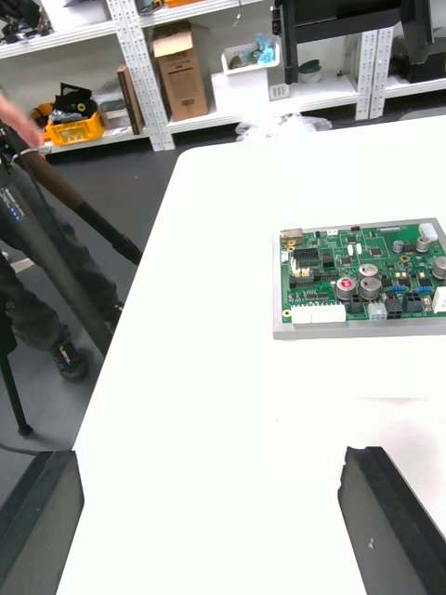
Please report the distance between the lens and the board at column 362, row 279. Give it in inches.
14.4 in

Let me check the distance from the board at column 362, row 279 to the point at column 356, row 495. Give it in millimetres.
303 mm

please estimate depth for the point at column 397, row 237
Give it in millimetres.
416 mm

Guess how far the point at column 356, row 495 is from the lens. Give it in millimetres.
92 mm

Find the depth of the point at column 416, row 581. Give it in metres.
0.064 m

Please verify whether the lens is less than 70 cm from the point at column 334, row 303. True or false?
true

